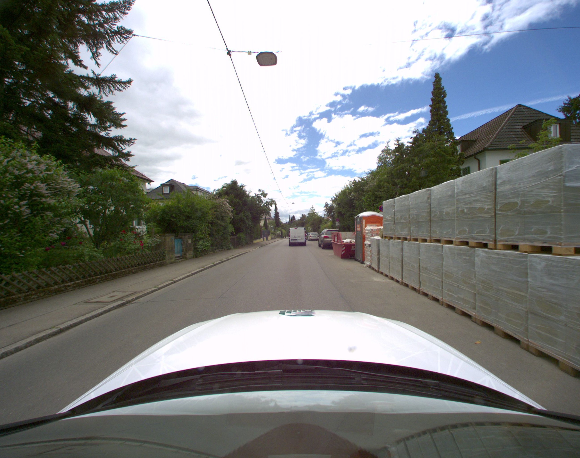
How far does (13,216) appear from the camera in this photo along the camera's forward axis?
15.1 ft

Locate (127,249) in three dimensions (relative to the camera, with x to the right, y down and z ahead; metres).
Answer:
(-6.15, 0.81, 8.00)

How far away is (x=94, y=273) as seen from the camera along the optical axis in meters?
6.43

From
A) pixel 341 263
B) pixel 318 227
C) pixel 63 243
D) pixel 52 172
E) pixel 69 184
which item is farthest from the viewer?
pixel 318 227

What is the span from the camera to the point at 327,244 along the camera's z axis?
17585 millimetres

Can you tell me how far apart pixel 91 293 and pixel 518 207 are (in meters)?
8.67

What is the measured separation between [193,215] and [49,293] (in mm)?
7254

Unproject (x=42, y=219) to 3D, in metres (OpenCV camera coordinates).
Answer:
(-5.90, -0.19, 5.10)

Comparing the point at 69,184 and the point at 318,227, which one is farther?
the point at 318,227

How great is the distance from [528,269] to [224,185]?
25.3 metres

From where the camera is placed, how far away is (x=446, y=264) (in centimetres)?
425

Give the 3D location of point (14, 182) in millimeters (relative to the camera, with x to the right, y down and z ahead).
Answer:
(-5972, -953, 4630)

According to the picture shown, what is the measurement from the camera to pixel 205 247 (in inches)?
532

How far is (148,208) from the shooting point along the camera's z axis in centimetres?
969

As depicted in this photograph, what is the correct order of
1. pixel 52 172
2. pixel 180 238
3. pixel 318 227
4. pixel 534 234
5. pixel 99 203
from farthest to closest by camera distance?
pixel 318 227 > pixel 180 238 > pixel 99 203 > pixel 52 172 > pixel 534 234

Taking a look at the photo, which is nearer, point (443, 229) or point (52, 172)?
point (443, 229)

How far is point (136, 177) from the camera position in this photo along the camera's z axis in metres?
8.54

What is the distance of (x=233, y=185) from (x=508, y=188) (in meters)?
24.2

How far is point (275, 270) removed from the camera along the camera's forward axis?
27.1 ft

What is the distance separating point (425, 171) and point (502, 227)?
12.8 metres

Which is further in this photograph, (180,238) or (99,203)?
(180,238)

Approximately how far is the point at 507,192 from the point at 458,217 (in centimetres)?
96

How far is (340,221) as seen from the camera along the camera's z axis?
27.4 meters
